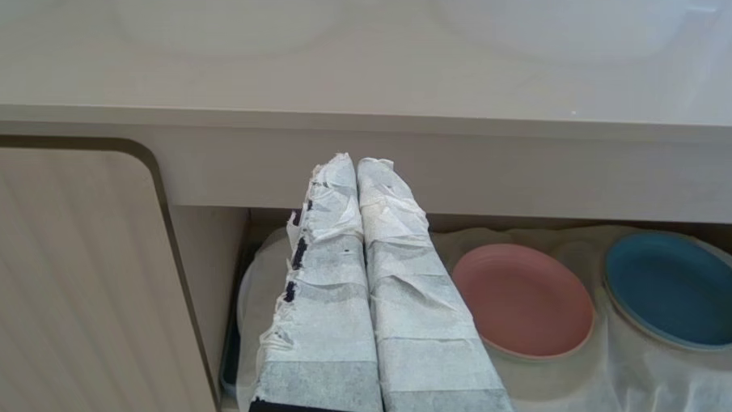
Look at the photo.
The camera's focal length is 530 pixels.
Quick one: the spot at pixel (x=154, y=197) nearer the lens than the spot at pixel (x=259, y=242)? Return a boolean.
true
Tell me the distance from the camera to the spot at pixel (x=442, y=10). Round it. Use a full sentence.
In this image, the depth of the spot at pixel (x=442, y=10) is roughly 19 inches.
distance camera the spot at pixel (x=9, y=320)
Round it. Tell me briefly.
The depth of the spot at pixel (x=9, y=320) is 20 inches.
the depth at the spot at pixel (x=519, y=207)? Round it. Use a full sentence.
By my estimate, the spot at pixel (x=519, y=207) is 17 inches from the camera.
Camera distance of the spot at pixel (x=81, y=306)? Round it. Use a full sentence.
By my estimate, the spot at pixel (x=81, y=306) is 19 inches from the camera.
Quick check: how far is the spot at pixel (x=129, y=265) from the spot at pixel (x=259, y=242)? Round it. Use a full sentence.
Between the spot at pixel (x=129, y=265) and the spot at pixel (x=259, y=242), the distance is 15 inches.
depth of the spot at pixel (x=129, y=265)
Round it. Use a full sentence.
The spot at pixel (x=129, y=265) is at a depth of 18 inches.
